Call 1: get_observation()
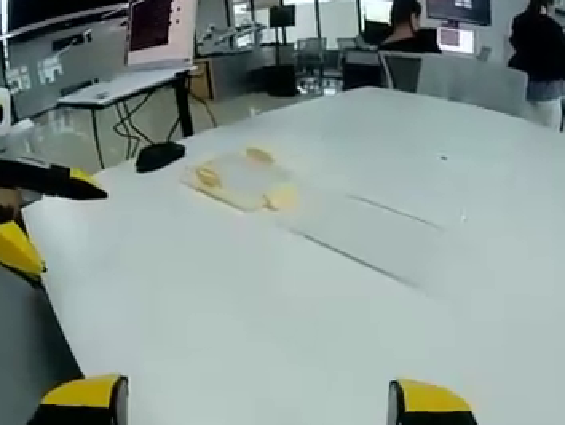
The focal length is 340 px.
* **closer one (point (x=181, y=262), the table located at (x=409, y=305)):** The table located at (x=409, y=305)
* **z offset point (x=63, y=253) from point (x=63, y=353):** 5.0 inches
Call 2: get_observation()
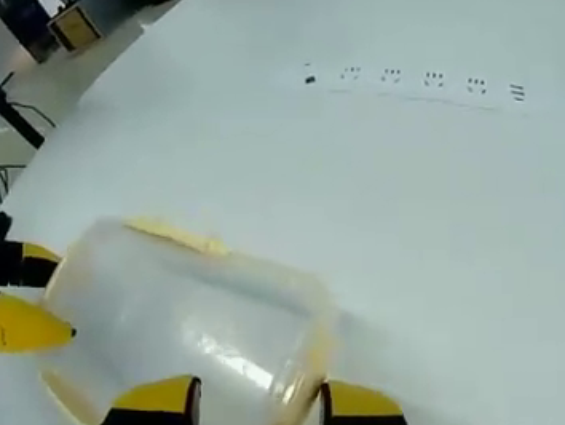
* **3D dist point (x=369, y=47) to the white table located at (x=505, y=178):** 8.8 inches
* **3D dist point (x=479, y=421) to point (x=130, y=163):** 15.7 inches
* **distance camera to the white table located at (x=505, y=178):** 8.3 inches
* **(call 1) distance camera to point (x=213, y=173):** 17.8 inches
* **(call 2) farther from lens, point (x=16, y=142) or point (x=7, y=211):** Point (x=16, y=142)
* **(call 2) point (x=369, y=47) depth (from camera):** 13.7 inches
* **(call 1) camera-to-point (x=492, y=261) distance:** 11.9 inches
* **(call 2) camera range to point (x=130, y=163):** 14.0 inches
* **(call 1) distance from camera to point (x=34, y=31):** 147.4 inches
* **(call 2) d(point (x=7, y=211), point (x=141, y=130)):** 11.6 inches
